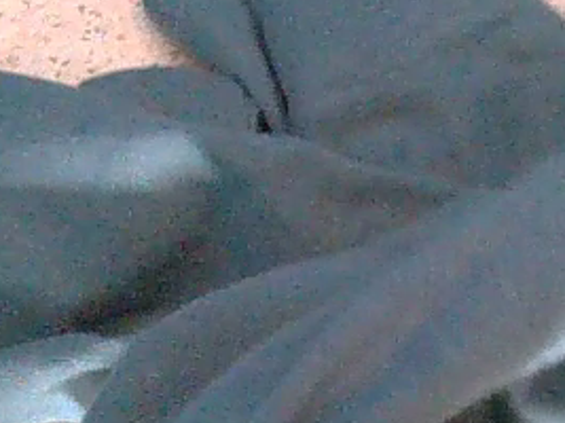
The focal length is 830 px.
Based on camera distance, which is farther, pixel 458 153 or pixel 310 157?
pixel 458 153

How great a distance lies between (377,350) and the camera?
0.10m

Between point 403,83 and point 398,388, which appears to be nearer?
point 398,388

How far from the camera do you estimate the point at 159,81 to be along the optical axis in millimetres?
268

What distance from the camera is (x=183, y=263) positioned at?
0.744 ft

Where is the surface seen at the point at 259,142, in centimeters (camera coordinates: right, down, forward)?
(-0.5, -1.7, 20.9)

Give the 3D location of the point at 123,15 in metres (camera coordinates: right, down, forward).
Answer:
(-0.058, -0.071, 0.319)

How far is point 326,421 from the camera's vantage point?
9.6 cm

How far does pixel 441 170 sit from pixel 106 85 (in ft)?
0.35

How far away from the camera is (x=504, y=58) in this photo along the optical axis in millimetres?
278

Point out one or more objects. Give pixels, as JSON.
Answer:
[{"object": "inside-out t-shirt", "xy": [373, 280]}]

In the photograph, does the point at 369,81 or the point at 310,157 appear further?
the point at 369,81

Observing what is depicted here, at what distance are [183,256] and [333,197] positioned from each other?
0.150 ft

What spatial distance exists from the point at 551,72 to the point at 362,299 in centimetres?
20.9

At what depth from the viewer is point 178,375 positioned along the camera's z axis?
12.9 centimetres

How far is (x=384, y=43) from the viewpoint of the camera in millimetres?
267

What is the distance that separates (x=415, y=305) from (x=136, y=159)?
13.1 centimetres

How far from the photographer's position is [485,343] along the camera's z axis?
0.316 ft
